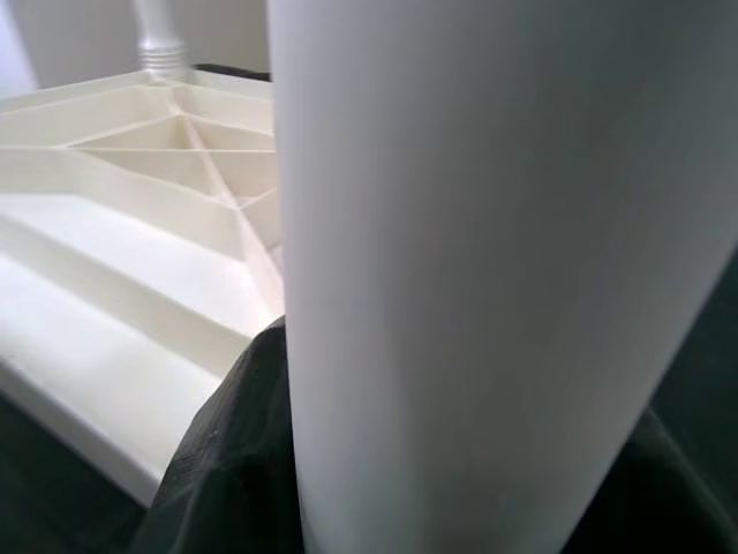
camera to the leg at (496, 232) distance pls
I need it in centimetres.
4.6 centimetres
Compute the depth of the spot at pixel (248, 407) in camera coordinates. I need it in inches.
2.4 inches
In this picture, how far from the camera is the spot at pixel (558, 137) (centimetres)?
4.2 centimetres
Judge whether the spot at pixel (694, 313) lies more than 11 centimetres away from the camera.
No
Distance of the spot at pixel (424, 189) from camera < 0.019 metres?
No
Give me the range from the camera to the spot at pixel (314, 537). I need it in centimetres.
6.1 centimetres
